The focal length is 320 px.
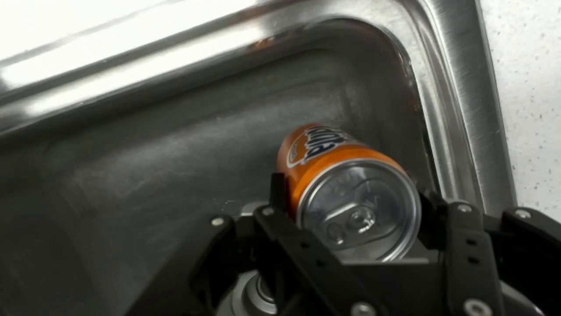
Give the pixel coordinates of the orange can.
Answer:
(333, 153)

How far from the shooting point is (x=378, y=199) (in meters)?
0.145

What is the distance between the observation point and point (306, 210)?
0.141 metres

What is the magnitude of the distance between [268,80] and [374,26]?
13.2 centimetres

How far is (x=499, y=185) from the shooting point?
0.231m

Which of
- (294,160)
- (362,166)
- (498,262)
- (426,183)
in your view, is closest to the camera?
(498,262)

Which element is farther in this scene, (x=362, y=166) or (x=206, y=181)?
(x=206, y=181)

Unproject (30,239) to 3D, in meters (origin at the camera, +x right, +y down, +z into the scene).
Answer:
(-0.225, 0.072, 0.287)

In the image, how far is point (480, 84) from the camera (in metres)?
0.217

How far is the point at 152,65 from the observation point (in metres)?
0.208

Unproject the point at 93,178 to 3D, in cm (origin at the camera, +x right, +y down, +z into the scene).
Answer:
(-19.7, 2.1, 33.6)

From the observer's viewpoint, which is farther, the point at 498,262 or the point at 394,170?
the point at 394,170

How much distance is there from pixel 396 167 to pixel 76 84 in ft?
0.660

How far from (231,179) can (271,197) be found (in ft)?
0.694

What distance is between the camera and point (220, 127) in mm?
329

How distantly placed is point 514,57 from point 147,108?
30.8cm

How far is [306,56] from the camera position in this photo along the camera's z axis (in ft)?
1.015

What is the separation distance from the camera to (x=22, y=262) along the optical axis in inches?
10.86
